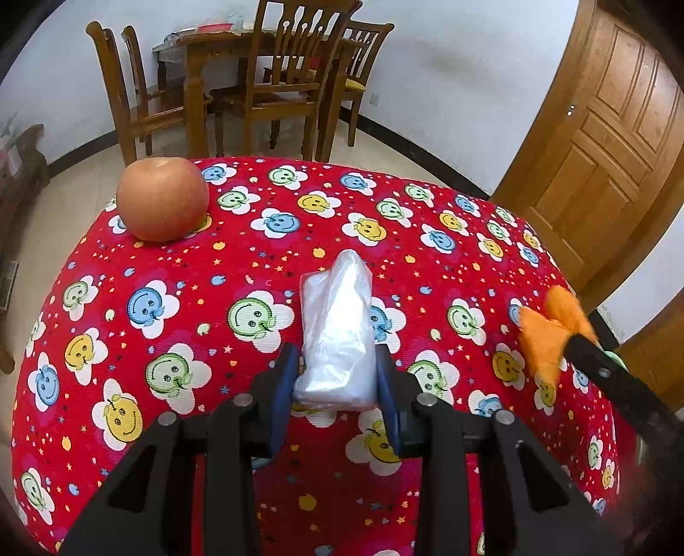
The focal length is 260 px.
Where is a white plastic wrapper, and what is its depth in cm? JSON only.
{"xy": [340, 375], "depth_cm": 9.5}
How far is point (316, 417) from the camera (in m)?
0.120
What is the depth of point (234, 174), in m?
0.235
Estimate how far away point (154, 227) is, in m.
0.150
